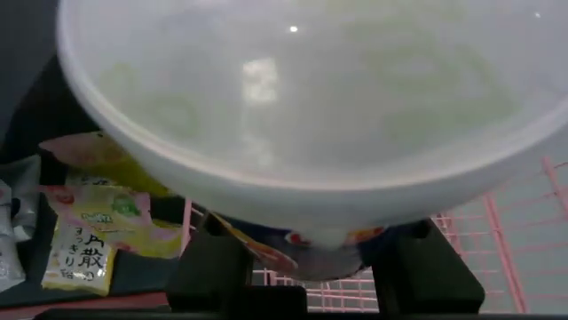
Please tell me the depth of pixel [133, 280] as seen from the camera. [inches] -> Close to 20.1 in.
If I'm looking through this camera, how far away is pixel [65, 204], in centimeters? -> The depth is 39.5 cm.
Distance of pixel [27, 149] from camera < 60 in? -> Yes
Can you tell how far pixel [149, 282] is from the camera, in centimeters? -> The camera is 50.7 cm from pixel [149, 282].
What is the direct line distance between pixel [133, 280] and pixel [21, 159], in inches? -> I'd say 15.0 in.
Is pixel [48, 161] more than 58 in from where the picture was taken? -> No
